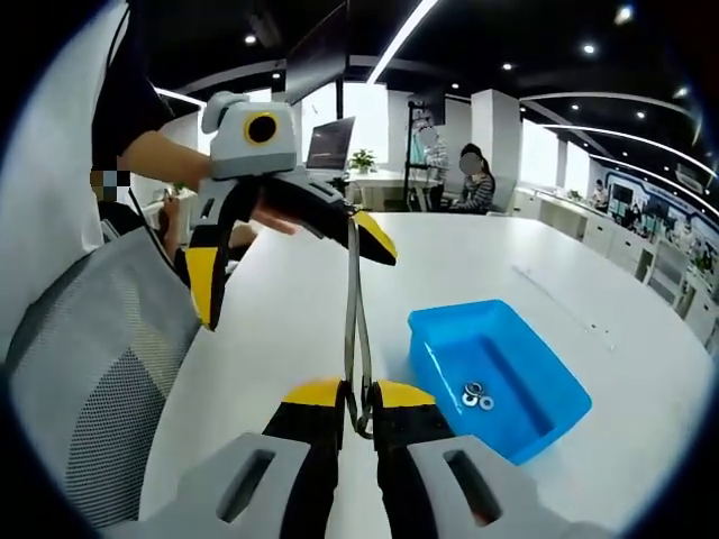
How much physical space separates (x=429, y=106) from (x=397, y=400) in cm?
208.5

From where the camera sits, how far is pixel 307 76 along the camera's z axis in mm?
728

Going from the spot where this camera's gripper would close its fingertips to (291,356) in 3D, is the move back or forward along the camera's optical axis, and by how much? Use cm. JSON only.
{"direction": "forward", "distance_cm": 11.1}

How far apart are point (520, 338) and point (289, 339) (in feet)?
0.84

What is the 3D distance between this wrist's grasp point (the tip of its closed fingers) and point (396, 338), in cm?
14.5

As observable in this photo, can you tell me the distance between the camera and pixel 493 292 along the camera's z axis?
0.35 m

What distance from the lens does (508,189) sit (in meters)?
1.91

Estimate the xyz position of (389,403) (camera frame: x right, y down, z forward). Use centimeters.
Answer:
(1.1, 5.0, 8.2)

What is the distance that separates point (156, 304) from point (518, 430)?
16.42 inches

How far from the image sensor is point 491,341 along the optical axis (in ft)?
0.79

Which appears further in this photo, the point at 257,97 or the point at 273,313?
the point at 257,97

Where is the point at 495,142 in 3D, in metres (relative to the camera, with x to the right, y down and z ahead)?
(2.362, -2.305, 3.178)

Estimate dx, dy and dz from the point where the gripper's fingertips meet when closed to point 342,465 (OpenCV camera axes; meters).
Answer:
(-0.018, 0.080, 0.008)

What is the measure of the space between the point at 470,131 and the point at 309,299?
5.13 m

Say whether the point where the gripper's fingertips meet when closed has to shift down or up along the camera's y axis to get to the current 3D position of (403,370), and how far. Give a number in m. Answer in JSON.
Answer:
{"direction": "down", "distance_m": 0.035}

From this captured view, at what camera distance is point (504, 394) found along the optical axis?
0.18 meters

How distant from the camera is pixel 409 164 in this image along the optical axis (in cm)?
179.1

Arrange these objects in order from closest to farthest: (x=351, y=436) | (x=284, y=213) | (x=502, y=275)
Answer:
1. (x=351, y=436)
2. (x=284, y=213)
3. (x=502, y=275)

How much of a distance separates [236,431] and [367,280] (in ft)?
0.96

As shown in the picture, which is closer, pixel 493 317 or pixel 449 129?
pixel 493 317

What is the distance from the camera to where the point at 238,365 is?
0.22 metres

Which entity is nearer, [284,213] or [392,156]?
[284,213]

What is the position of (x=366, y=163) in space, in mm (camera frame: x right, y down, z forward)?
(87, -1527, 3025)

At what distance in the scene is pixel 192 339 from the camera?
0.26 m

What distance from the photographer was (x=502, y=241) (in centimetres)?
57.8

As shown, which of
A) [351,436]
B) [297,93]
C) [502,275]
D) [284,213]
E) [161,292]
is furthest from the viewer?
[297,93]

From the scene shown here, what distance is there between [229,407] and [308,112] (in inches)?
182.34
